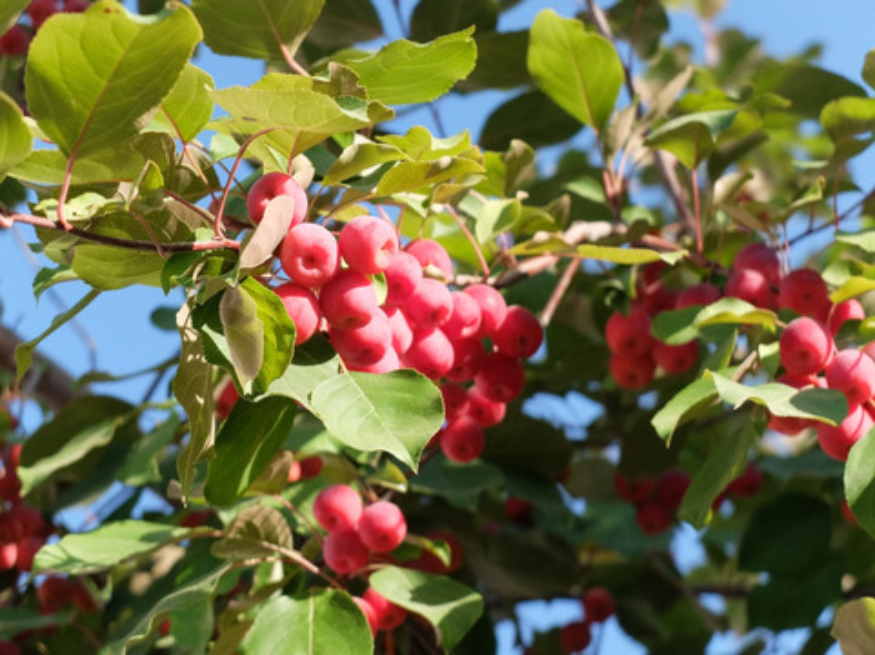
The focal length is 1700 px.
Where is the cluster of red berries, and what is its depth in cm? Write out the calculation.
Position in the image: (401, 312)
Opposite edges: (248, 199), (517, 395)
Size in pixels = sqrt((517 - 248)^2 + (395 - 199)^2) = 333 px
Actual size: about 9.8 cm
Depth = focal length * actual size / size in pixels = 1700 * 9.8 / 333 = 50.0 cm
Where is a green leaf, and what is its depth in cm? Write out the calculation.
Position in the image: (104, 546)
Opposite edges: (33, 564), (188, 528)
Size in pixels = sqrt((188 - 33)^2 + (564 - 528)^2) = 159 px
Actual size: about 5.5 cm
Depth = focal length * actual size / size in pixels = 1700 * 5.5 / 159 = 58.8 cm
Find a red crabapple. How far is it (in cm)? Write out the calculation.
Position in the image: (310, 255)
Opposite edges: (299, 224), (319, 286)
Size in pixels = sqrt((319 - 299)^2 + (286 - 224)^2) = 65 px
Actual size: about 1.7 cm
Depth = focal length * actual size / size in pixels = 1700 * 1.7 / 65 = 44.5 cm
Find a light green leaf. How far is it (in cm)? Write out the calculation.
Position in the image: (193, 399)
Opposite edges: (186, 304), (190, 492)
Size in pixels = sqrt((190 - 186)^2 + (492 - 304)^2) = 188 px
Actual size: about 5.3 cm
Depth = focal length * actual size / size in pixels = 1700 * 5.3 / 188 = 47.9 cm
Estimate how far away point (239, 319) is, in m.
0.438
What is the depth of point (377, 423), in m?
0.458
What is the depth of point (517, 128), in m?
0.768
